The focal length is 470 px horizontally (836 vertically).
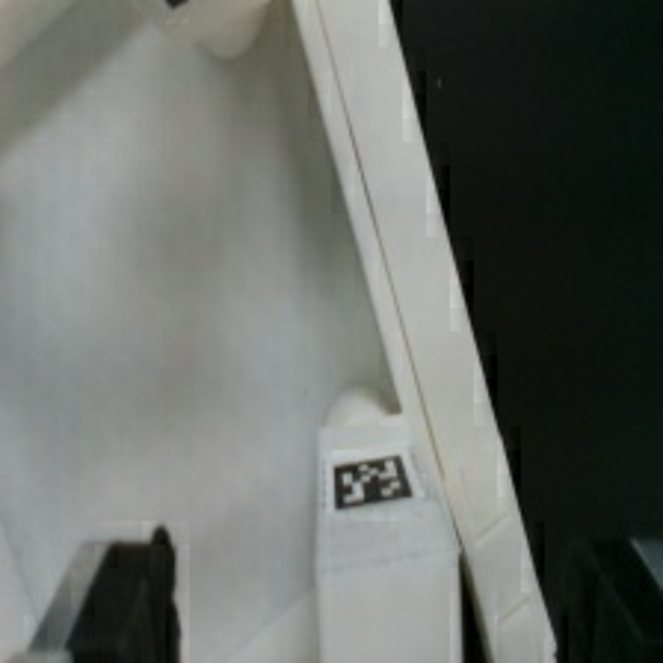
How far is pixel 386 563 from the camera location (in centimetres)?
10.4

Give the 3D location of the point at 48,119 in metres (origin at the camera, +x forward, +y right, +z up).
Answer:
(0.175, -0.107, 0.043)

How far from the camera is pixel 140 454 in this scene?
0.19 m

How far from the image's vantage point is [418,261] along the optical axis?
0.16m

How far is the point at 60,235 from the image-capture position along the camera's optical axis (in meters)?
0.18

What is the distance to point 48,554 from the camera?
18.9 centimetres

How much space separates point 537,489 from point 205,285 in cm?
14.2

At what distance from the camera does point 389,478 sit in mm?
132

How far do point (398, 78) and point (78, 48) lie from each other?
11.7cm

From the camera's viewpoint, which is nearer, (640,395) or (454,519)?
(454,519)

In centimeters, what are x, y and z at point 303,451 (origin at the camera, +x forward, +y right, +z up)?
(19.0, -1.3, -2.9)

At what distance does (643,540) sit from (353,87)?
162 mm

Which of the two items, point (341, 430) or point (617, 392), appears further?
point (617, 392)

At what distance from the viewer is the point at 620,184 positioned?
184 mm

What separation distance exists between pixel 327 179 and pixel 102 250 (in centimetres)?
8.8

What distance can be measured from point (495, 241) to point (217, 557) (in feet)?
0.44

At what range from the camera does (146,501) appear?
0.19m

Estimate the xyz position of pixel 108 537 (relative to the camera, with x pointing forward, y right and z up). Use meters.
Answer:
(0.189, -0.092, -0.048)

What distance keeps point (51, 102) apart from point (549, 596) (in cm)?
22.6

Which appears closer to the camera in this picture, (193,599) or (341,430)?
(341,430)

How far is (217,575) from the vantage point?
0.633 feet
